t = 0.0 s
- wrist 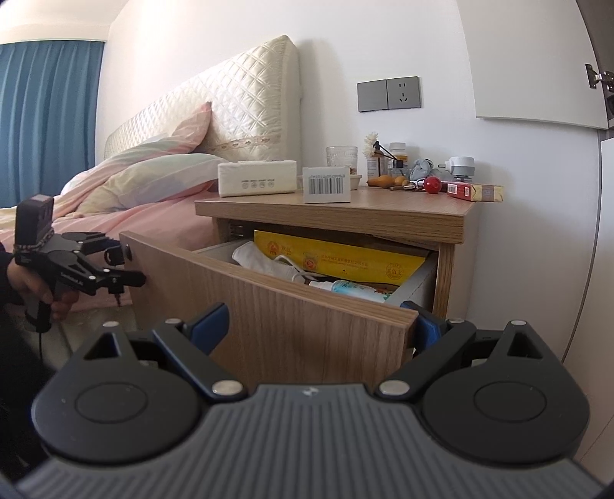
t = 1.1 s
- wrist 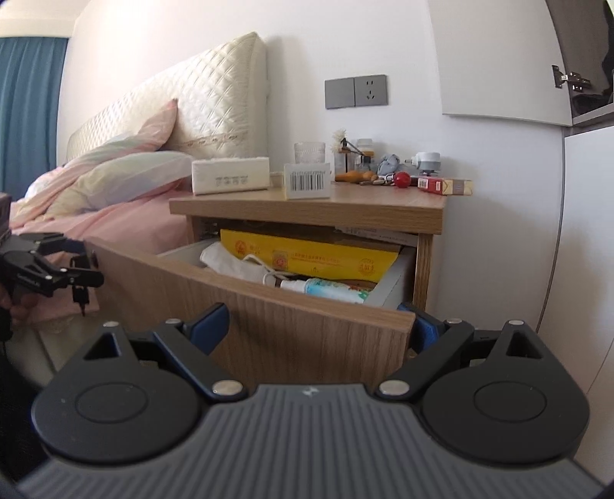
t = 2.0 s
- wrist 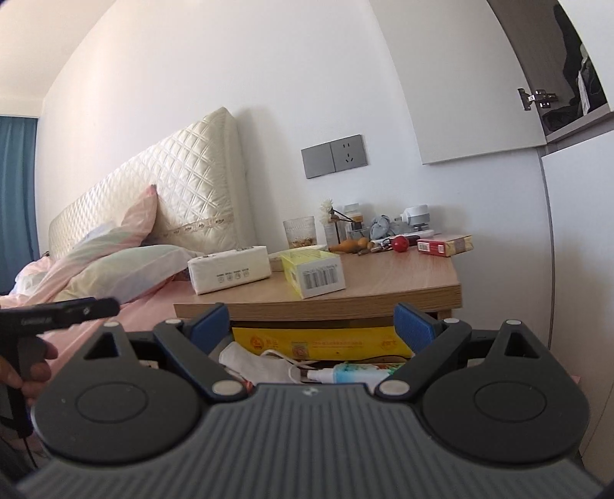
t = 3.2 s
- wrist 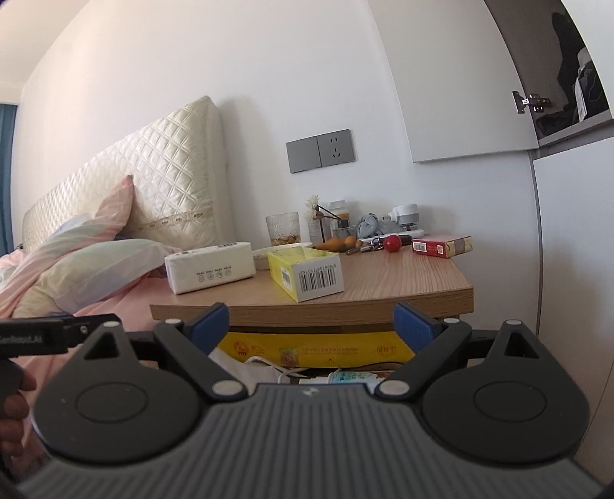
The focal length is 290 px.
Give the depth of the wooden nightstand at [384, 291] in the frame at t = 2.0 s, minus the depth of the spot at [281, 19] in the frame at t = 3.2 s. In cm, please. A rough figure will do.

-42 cm

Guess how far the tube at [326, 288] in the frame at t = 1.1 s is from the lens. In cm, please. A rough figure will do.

34 cm

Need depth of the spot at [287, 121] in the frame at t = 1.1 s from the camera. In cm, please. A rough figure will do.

80 cm

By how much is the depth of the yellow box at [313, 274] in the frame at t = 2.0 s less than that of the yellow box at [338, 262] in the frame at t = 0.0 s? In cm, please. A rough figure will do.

6 cm

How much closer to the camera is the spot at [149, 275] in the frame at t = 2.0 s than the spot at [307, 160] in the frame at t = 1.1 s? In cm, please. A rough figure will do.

14 cm

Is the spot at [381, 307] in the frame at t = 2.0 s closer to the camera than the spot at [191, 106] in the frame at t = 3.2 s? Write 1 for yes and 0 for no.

1

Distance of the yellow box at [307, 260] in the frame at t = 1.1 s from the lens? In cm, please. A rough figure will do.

39 cm

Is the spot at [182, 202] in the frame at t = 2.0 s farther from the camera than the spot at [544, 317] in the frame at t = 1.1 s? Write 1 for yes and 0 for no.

1

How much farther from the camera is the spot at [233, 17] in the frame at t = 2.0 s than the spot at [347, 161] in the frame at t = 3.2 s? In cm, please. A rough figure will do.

11 cm

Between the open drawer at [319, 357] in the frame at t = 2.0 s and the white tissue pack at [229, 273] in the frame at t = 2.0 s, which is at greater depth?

the white tissue pack

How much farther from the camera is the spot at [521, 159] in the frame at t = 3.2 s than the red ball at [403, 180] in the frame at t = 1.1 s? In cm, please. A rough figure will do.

9 cm

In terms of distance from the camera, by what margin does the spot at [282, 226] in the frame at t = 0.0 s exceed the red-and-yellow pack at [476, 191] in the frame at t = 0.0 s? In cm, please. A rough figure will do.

11 cm

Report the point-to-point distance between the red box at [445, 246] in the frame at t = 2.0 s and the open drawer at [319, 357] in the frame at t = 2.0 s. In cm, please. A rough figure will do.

24 cm

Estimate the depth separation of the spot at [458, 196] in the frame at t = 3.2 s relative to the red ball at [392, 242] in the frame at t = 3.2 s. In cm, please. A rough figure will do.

16 cm

